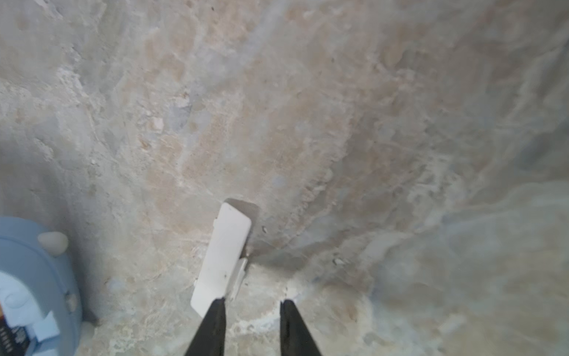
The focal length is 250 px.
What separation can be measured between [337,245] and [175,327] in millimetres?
99

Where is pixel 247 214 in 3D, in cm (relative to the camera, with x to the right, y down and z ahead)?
(-1.8, 1.5, 11.1)

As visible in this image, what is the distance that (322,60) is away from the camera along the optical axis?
9.3 cm

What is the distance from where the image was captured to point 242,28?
9.4cm

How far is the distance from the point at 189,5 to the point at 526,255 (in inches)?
6.03

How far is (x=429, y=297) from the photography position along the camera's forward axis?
0.352ft

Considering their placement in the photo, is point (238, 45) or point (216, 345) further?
point (238, 45)

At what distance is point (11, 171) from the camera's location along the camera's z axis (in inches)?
5.01

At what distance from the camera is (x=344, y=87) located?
0.310 ft

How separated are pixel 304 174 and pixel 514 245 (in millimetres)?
78

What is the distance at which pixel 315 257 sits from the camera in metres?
0.111

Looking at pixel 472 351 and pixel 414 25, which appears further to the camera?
pixel 472 351

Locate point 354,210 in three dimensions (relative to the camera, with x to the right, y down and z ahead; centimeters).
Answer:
(2.7, 1.2, 10.4)

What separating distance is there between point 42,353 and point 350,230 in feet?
0.496

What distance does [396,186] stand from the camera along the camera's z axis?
10.0cm

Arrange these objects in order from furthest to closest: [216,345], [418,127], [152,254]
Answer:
[152,254]
[418,127]
[216,345]

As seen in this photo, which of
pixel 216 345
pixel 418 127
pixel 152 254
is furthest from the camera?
pixel 152 254

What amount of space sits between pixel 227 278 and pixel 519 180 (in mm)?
119

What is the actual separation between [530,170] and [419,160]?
3.3cm

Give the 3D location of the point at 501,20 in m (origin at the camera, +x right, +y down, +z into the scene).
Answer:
(0.067, -0.046, 0.085)

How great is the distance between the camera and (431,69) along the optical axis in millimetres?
90

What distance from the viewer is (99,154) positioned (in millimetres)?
116
